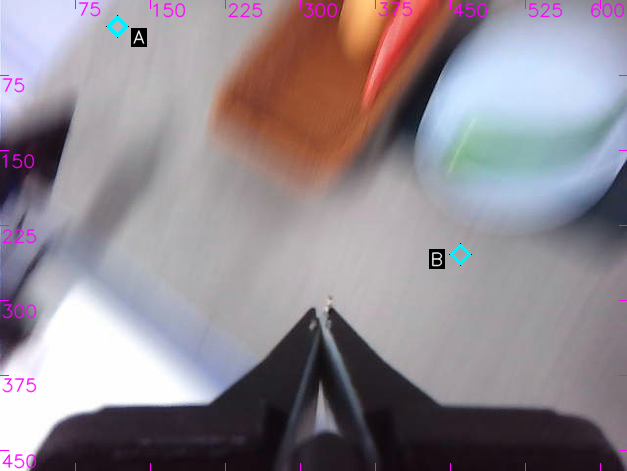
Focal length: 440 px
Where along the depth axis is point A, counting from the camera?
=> 75.3 cm.
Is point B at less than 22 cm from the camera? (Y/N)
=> N.
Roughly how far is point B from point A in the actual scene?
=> 68.7 cm.
